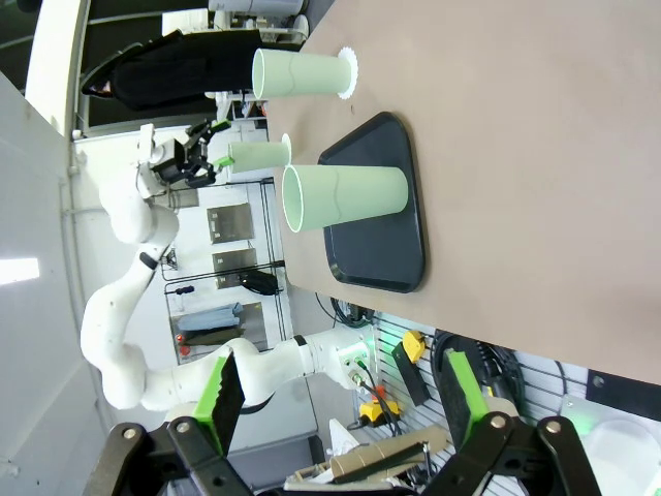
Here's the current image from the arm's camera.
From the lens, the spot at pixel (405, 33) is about 44.1 cm away.
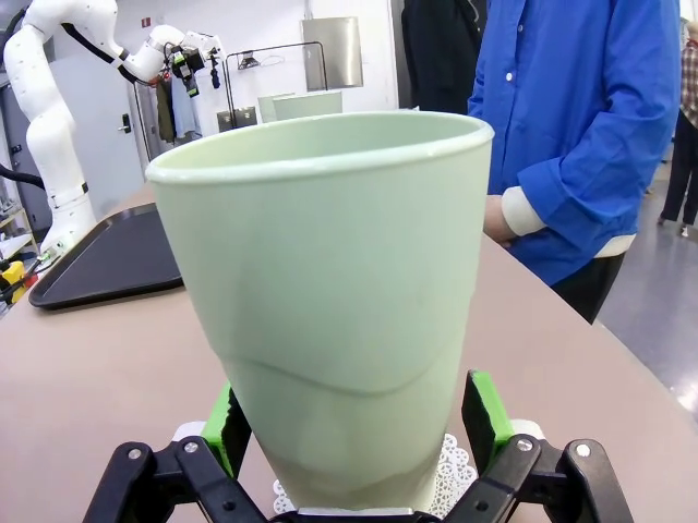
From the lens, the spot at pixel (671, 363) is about 133.9 cm away.
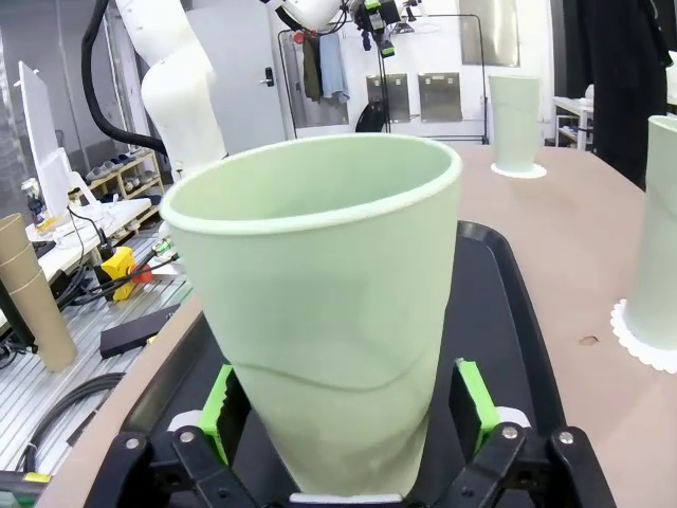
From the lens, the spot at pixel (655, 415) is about 16.9 cm away.
